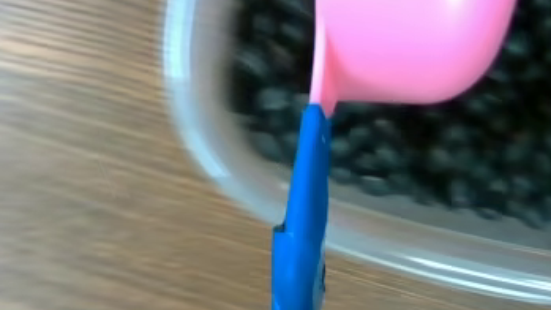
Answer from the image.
Is the surface at [226, 288] set back farther from the camera than the surface at [217, 120]? Reply YES or NO.
YES.

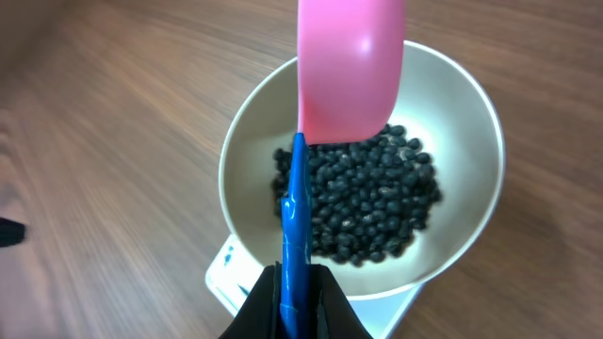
Is the surface at [244, 94] set back farther from the camera than the surface at [80, 165]? Reply YES or NO.
NO.

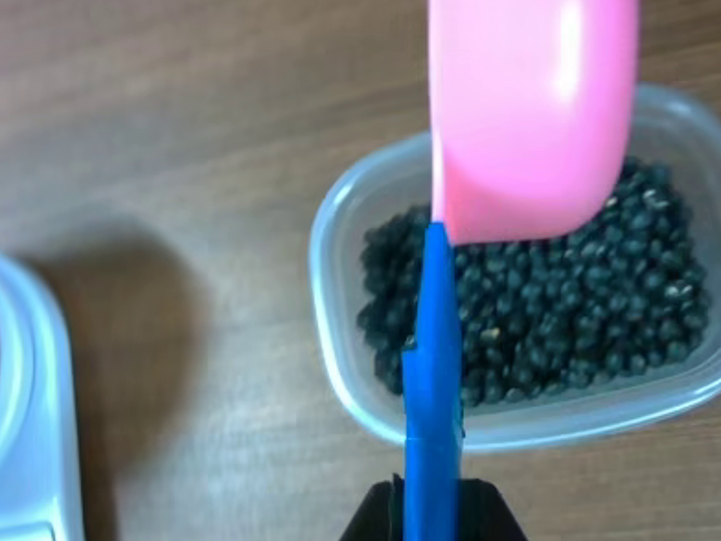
Is the surface at [681, 265] set back farther from the camera than the surface at [262, 249]? Reply YES or NO.
NO.

